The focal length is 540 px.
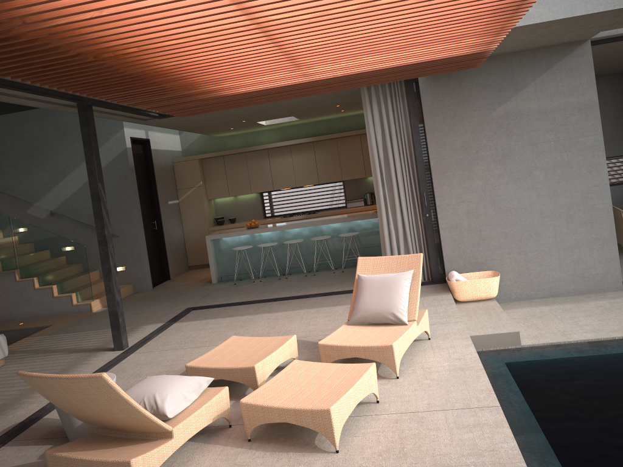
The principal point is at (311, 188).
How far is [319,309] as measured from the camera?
7.03 meters

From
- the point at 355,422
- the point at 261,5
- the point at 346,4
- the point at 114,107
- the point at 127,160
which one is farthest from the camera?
the point at 127,160

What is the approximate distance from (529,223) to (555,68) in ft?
6.69

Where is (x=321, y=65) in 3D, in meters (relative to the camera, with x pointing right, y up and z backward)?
(0.10, 1.20, -5.26)

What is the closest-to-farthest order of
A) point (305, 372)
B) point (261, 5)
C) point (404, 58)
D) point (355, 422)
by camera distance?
point (261, 5)
point (355, 422)
point (305, 372)
point (404, 58)

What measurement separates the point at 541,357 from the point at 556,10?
11.5 feet

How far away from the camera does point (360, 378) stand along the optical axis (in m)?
3.75

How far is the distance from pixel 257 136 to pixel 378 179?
17.8 ft

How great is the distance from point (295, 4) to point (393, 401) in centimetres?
287

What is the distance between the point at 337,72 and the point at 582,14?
2.55 metres

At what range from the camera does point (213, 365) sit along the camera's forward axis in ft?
14.7

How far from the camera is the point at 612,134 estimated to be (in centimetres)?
1136

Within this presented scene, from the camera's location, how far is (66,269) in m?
9.05

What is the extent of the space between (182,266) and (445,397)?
8.94 metres

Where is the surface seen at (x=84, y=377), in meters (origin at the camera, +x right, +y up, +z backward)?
(-1.25, -1.04, -2.96)

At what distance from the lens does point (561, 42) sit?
6831mm

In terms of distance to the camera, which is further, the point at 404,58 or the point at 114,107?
the point at 114,107

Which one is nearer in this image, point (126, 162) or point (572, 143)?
point (572, 143)

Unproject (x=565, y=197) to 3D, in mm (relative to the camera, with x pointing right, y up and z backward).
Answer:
(3308, -124, -7003)

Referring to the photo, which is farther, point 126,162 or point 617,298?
point 126,162

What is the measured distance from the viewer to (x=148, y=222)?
35.9ft

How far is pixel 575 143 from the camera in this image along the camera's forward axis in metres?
6.96

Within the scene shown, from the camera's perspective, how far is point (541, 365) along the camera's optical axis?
498 cm
